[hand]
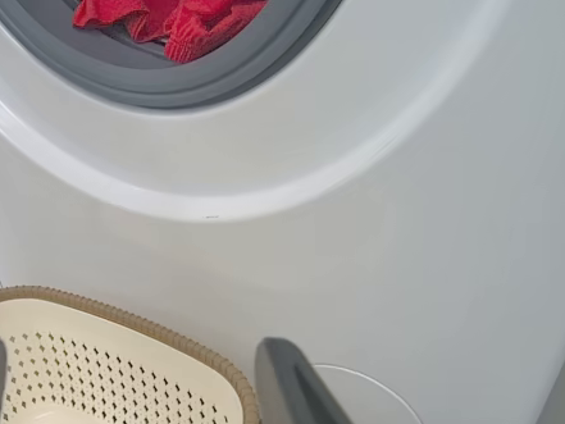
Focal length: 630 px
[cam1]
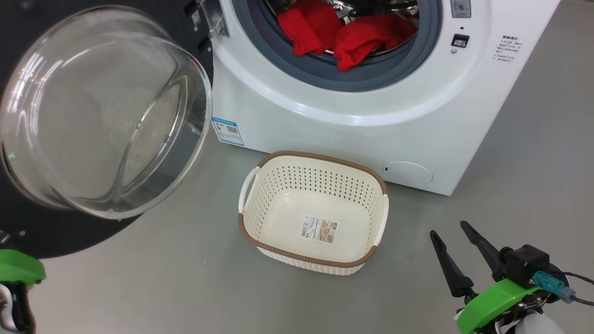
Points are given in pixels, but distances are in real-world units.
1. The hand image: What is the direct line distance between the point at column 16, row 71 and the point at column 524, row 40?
They're about 0.339 metres apart.
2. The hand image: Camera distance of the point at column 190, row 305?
Somewhere near 0.487 metres.
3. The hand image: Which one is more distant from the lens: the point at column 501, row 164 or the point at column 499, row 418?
The point at column 499, row 418, I'd say.
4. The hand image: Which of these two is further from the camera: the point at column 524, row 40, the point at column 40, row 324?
Probably the point at column 40, row 324.
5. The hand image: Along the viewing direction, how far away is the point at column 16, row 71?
Close to 0.453 metres.
